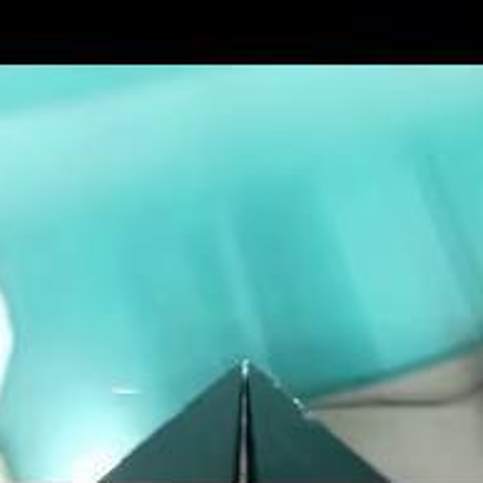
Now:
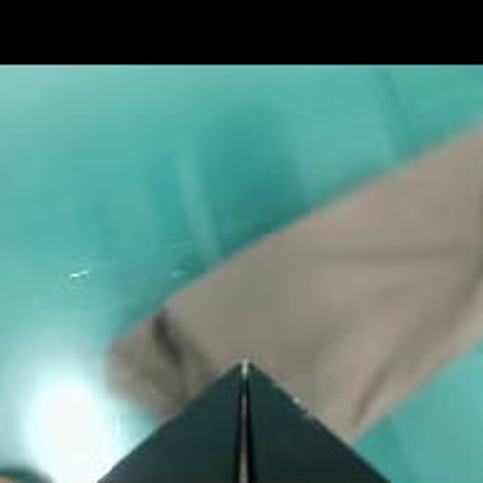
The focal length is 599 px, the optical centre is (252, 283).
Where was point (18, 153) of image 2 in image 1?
[93, 261]
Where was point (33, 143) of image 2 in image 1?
[109, 252]
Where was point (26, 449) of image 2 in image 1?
out of view
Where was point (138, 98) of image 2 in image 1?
[215, 212]
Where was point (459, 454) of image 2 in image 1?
out of view
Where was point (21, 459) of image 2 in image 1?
out of view
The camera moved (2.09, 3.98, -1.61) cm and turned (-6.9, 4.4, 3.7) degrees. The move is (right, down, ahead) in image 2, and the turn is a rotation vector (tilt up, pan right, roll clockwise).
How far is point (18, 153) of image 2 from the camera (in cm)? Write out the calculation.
Same point in image 1: (93, 261)
Lens distortion: small
Corrected for the turn = (93, 261) rotated by (6.9, -4.4, -3.7) degrees = (37, 199)
Parallax in y = 199 - 153 = 46 px
Pixels from centre = 199 - 283 = -84 px
Depth = (focal length · move down - pixels from centre · move ahead) / parallax = (599 · 3.98 - (-84) · (-1.61)) / 46 = (2384.02 - 135.24) / 46 = 2248.78 / 46 = 48.9 cm
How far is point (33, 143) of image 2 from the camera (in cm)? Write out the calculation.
Same point in image 1: (109, 252)
Lens distortion: small
Corrected for the turn = (109, 252) rotated by (6.9, -4.4, -3.7) degrees = (53, 189)
Parallax in y = 189 - 143 = 46 px
Pixels from centre = 189 - 283 = -94 px
Depth = (focal length · move down - pixels from centre · move ahead) / parallax = (599 · 3.98 - (-94) · (-1.61)) / 46 = (2384.02 - 151.34) / 46 = 2232.68 / 46 = 48.5 cm
